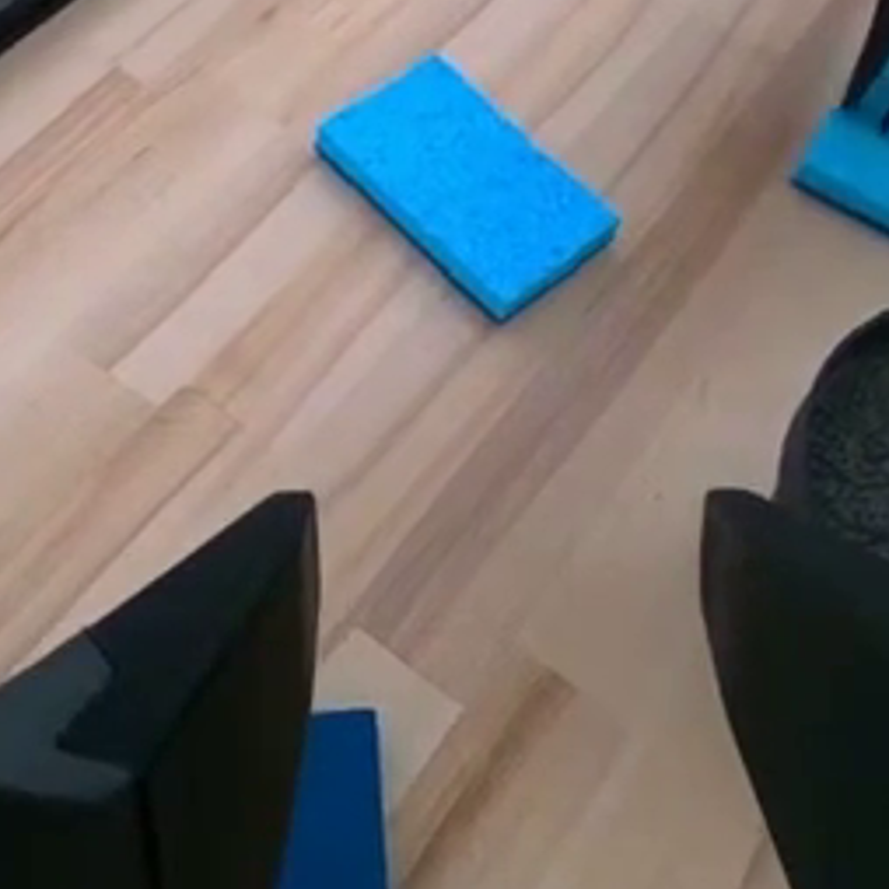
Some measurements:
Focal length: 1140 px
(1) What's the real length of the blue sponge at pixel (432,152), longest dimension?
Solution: 102 mm
